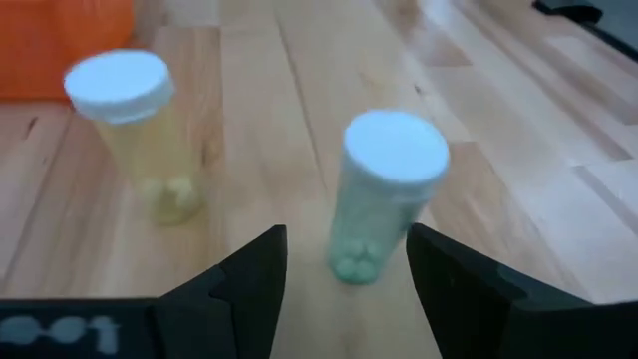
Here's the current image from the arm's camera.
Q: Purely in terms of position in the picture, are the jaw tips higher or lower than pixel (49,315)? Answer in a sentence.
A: The jaw tips are higher in the picture.
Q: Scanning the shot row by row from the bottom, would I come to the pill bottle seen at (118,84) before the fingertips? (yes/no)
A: No.
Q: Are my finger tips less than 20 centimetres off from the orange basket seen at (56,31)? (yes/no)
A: Yes.
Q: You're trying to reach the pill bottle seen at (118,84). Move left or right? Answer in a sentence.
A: For alignment with the pill bottle seen at (118,84), the direction of travel is left.
